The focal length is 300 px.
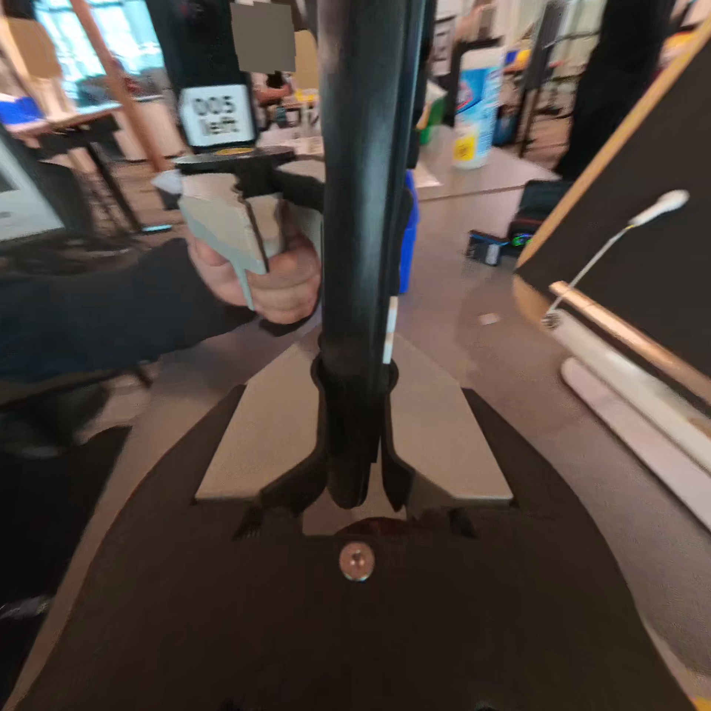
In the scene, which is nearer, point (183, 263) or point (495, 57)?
point (183, 263)

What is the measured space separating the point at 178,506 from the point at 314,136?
61.01 inches

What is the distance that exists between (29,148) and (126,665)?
2.48 meters

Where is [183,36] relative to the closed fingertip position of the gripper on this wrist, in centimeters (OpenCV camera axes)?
(-8.8, -14.9, 0.1)

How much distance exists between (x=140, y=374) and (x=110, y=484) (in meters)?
0.75

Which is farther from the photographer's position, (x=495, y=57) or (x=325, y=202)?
(x=495, y=57)

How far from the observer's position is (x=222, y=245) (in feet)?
0.37

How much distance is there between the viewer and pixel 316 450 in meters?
0.07

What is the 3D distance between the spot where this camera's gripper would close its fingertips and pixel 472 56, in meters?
0.82

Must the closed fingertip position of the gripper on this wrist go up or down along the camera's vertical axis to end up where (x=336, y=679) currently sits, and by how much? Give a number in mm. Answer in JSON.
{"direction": "down", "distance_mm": 56}

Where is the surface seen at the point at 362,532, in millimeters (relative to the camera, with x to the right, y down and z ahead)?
(5, 124, 209)

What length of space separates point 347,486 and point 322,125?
103 mm

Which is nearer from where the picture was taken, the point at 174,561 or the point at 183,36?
the point at 174,561

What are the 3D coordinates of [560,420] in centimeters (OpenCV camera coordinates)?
(17.7, 5.6, 25.9)

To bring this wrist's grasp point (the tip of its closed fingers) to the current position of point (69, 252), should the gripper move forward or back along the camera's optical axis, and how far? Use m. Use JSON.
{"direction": "forward", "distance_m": 1.547}

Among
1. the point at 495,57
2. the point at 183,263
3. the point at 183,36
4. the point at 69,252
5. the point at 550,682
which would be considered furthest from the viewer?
the point at 69,252

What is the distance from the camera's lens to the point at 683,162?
6.93 inches

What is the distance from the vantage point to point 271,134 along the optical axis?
141.2cm

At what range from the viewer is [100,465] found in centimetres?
37.6

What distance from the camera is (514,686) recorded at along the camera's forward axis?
0.04 meters

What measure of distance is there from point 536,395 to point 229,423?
0.28 meters

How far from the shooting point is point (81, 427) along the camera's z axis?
1221mm

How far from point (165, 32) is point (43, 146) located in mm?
2263

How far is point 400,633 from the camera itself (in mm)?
42

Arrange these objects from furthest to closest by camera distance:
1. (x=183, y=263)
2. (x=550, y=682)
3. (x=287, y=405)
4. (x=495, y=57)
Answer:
(x=495, y=57)
(x=183, y=263)
(x=287, y=405)
(x=550, y=682)

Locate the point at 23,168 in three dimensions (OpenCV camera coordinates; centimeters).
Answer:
(-54.9, -30.9, 49.3)

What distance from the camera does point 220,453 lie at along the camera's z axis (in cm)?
7.2
